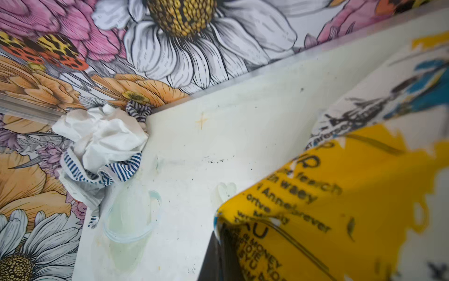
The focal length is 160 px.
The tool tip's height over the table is 4.8 in.
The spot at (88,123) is 3.3 in above the table.
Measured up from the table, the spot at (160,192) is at 0.0 in.
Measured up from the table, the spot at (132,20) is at 5.7 in.
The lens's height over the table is 8.2 in.
